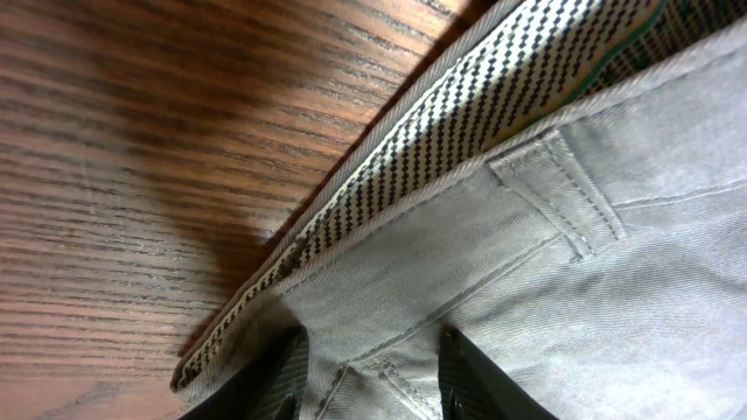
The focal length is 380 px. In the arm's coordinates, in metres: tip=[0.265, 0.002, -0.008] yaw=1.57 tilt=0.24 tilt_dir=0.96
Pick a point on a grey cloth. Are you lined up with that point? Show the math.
Grey cloth: at (566, 250)
Going straight down, the gripper lands at: (368, 330)
Gap right in the image ≈ 0.052 m
Gap up in the image ≈ 0.019 m
Image right, in the arm's axes = (cos(yaw), sin(yaw)) = (cos(1.57), sin(1.57)) = (0.001, 1.000)
Image up, in the arm's axes = (-sin(yaw), cos(yaw)) = (-1.000, 0.001)
Move = gap right * image right + gap up * image up = 0.052 * (0.001, 1.000) + 0.019 * (-1.000, 0.001) = (-0.019, 0.052) m
Goal = tip + move = (0.265, 0.002) + (-0.019, 0.052) = (0.246, 0.054) m
Length of the move = sqrt((-0.019)^2 + 0.052^2) = 0.055 m
Lined up (within 0.02 m)? 0.055 >= 0.02, so no
